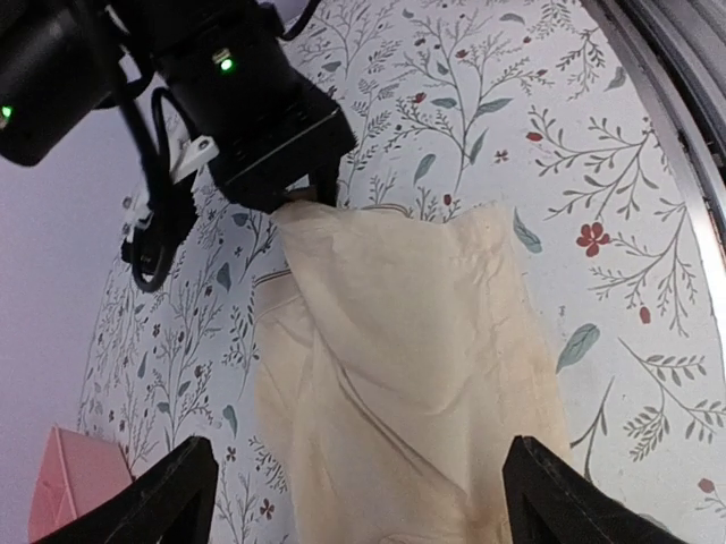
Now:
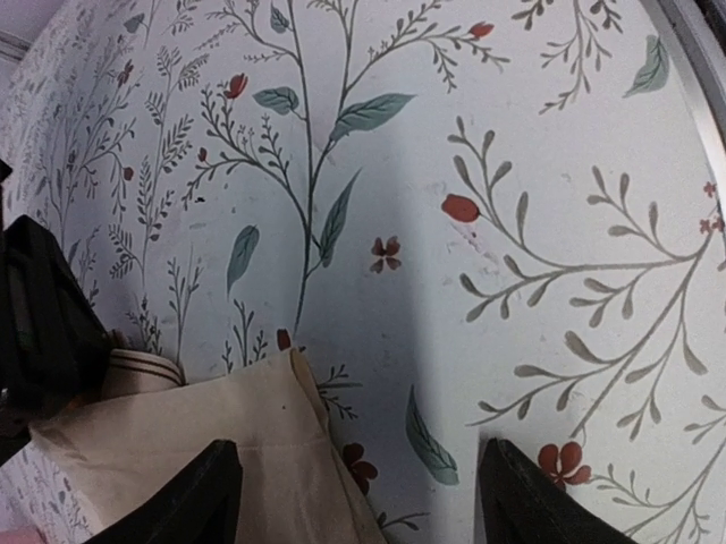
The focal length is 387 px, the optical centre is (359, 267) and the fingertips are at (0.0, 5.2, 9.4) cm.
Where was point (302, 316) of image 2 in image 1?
[459, 187]
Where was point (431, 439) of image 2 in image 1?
[526, 229]
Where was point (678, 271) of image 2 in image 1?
[633, 149]
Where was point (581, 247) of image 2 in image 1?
[587, 144]
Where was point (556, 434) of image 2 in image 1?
[587, 219]
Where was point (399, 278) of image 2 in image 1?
[508, 164]
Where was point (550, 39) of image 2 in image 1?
[572, 73]
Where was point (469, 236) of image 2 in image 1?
[538, 146]
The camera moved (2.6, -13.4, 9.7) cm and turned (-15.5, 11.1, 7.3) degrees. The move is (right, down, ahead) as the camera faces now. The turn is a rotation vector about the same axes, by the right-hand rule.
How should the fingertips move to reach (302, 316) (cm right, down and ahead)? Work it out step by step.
Same point in image 1: (459, 187)
Lens distortion: small
With the camera's turn undone = (459, 187) rotated by (15.5, -11.1, -7.3) degrees = (369, 64)
Disparity in y = 64 − 316 = -252 px
Pixels from centre = 64 − 267 = -203 px
Depth = (focal length × move down − pixels from centre × move ahead) / disparity = (387 × (-13.4) − (-203) × 9.7) / (-252) = (-5185.8 − (-1969.1)) / (-252) = -3216.7 / (-252) = 12.8 cm
Right of the camera = (x − centre x) × depth / focal length = (302 − 359) × 12.8 / 387 = -1.9 cm
Down from the camera = (y − centre y) × depth / focal length = (316 − 267) × 12.8 / 387 = 1.6 cm
Offset = (right, down, depth) − fingertips = (-1.9, 1.6, 12.8) − (0.0, 5.2, 9.4) = (-1.9, -3.6, 3.4) cm
Between the fingers? no
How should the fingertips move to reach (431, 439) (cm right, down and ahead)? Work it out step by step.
Same point in image 1: (526, 229)
Lens distortion: noticeable, but triangulation still works here
With the camera's turn undone = (526, 229) rotated by (15.5, -11.1, -7.3) degrees = (438, 107)
Disparity in y = 107 − 439 = -332 px
Pixels from centre = 107 − 267 = -160 px
Depth = (focal length × move down − pixels from centre × move ahead) / disparity = (387 × (-13.4) − (-160) × 9.7) / (-332) = (-5185.8 − (-1552)) / (-332) = -3633.8 / (-332) = 10.9 cm
Right of the camera ≈ 2.2 cm
Down from the camera ≈ 5.3 cm
Offset = (right, down, depth) − fingertips = (2.2, 5.3, 10.9) − (0.0, 5.2, 9.4) = (2.2, 0.1, 1.5) cm
Between the fingers? maybe
